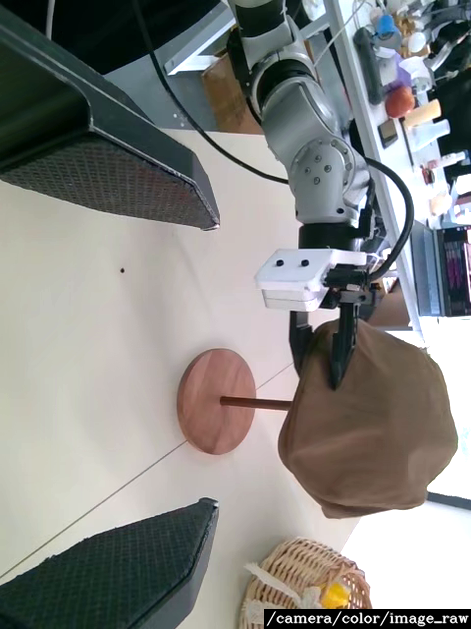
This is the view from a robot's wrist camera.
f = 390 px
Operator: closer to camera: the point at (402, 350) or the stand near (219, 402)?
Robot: point at (402, 350)
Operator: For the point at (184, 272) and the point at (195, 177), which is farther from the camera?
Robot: point at (184, 272)
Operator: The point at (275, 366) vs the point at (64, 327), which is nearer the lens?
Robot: point at (64, 327)
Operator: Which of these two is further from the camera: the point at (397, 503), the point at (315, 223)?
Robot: point at (397, 503)
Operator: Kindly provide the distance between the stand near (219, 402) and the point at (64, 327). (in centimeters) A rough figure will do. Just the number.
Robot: 22
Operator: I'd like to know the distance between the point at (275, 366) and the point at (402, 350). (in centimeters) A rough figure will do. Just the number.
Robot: 26
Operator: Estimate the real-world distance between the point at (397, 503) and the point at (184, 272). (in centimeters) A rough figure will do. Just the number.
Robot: 34
